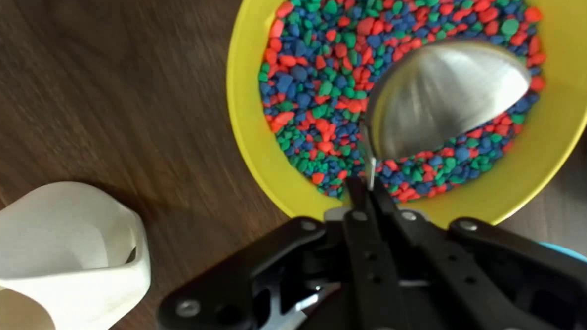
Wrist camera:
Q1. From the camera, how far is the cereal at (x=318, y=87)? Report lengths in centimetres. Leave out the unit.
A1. 19.8

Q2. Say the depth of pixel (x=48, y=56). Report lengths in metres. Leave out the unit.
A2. 0.223

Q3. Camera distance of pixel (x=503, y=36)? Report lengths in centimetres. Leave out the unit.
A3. 18.5

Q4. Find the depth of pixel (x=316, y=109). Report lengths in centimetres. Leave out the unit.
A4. 20.2

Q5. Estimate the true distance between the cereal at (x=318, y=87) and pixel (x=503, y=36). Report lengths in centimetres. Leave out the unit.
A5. 9.8

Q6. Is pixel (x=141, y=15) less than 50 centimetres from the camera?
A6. yes

